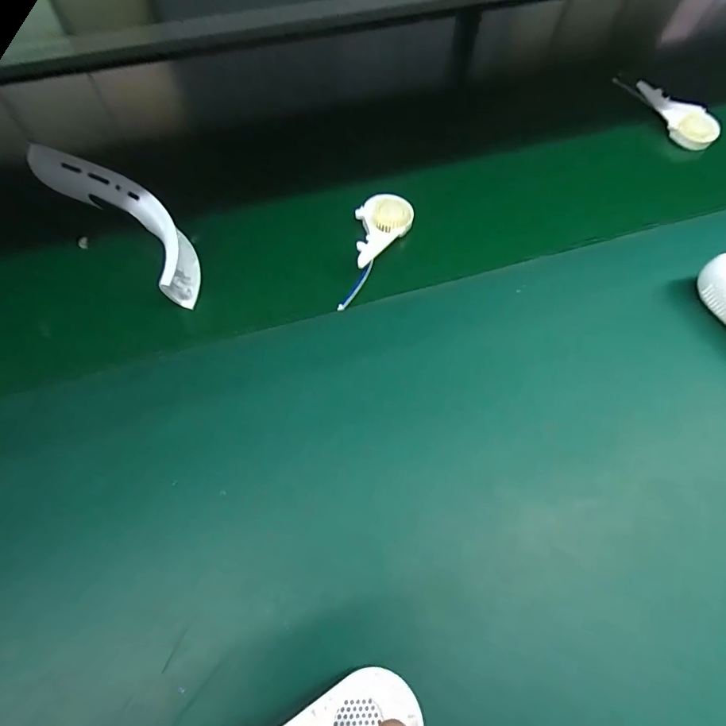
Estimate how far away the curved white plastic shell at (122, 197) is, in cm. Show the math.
Opposite edges: (30, 144), (198, 298)
True size ~ 19.1 cm
Size in pixels = sqrt((198 - 30)**2 + (298 - 144)**2) = 228 px
Focal length ~ 440 px
Distance = focal length * true size / size in pixels = 440 * 19.1 / 228 = 36.9 cm
